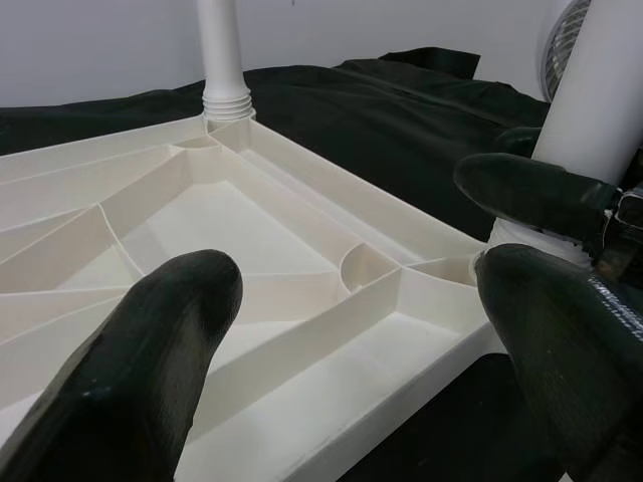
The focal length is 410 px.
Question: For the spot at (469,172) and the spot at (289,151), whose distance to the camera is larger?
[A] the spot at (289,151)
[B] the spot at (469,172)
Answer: [A] the spot at (289,151)

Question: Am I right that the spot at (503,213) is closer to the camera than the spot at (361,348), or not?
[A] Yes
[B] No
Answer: [A] Yes

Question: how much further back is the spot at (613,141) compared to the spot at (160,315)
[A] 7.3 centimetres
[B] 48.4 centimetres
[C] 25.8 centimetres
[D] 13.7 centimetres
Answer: [A] 7.3 centimetres

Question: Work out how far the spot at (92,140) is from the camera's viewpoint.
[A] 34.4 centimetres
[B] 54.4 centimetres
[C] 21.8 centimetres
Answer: [A] 34.4 centimetres

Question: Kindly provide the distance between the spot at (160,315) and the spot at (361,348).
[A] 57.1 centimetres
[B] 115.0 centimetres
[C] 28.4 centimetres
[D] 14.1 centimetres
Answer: [D] 14.1 centimetres

